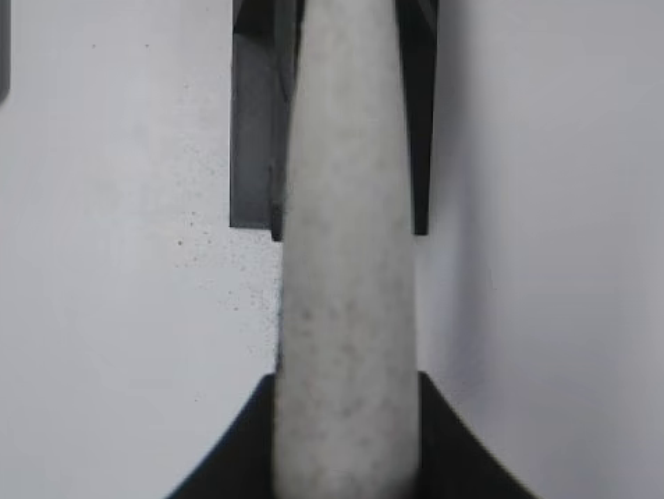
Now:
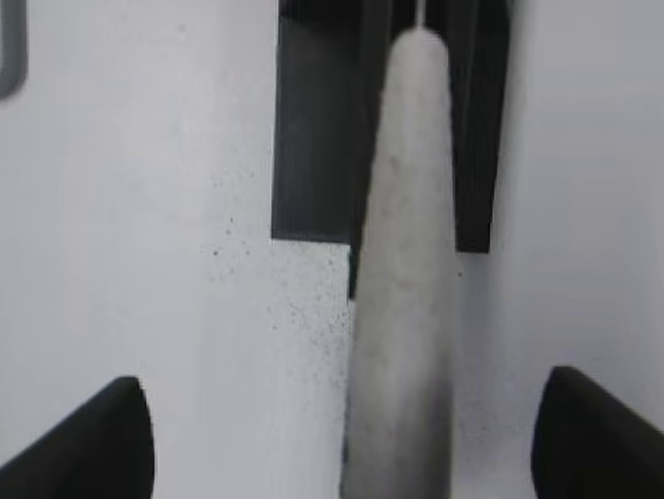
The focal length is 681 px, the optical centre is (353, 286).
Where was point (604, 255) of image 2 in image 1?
[528, 236]
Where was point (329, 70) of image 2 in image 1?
[277, 78]
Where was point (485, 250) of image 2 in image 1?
[423, 232]
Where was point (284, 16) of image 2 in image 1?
[237, 33]
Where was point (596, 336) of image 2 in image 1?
[525, 309]
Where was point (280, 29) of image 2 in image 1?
[233, 44]
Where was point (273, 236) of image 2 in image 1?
[232, 225]
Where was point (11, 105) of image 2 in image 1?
out of view
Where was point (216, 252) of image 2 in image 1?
[181, 243]
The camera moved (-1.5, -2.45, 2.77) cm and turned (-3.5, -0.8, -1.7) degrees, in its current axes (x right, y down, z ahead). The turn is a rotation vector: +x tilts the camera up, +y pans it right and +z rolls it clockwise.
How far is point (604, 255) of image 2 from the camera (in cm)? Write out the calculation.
Match in image 1: (528, 236)
Lens distortion: small
Corrected for the turn = (528, 236) rotated by (3.5, 0.8, 1.7) degrees = (541, 199)
Disparity in x = 541 - 604 = -63 px
Pixels from centre = 541 - 353 = 188 px
Depth = (focal length · move right - pixels from centre · move ahead) / disparity = (681 · (-1.5) - 188 · 2.77) / (-63) = (-1021.5 - 520.76) / (-63) = -1542.26 / (-63) = 24.5 cm
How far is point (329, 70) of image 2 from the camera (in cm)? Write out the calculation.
Match in image 1: (277, 78)
Lens distortion: small
Corrected for the turn = (277, 78) rotated by (3.5, 0.8, 1.7) degrees = (292, 30)
Disparity in y = 30 - 70 = -40 px
Pixels from centre = 30 - 286 = -256 px
Depth = (focal length · move down - pixels from centre · move ahead) / disparity = (681 · (-2.45) - (-256) · 2.77) / (-40) = (-1668.45 - (-709.12)) / (-40) = -959.33 / (-40) = 24.0 cm
